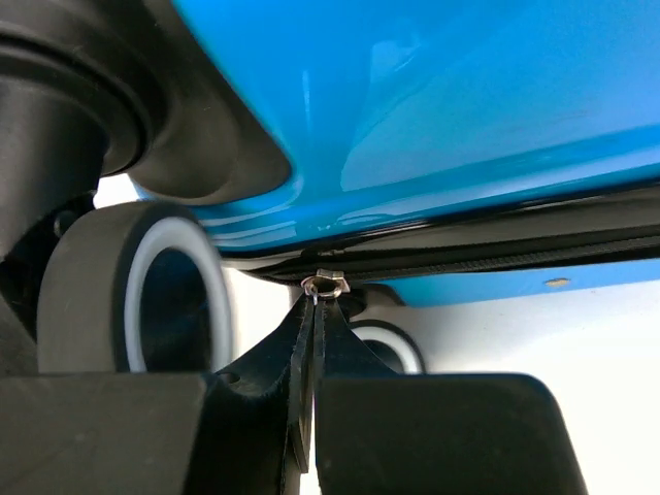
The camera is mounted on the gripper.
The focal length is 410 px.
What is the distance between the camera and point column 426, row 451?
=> 30 mm.
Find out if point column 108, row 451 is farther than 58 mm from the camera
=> No.
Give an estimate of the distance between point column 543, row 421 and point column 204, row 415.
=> 27 mm.
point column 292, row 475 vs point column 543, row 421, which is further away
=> Point column 292, row 475.
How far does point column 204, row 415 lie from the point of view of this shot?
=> 33 mm.
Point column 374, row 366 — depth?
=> 83 mm.
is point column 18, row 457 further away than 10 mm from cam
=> Yes.
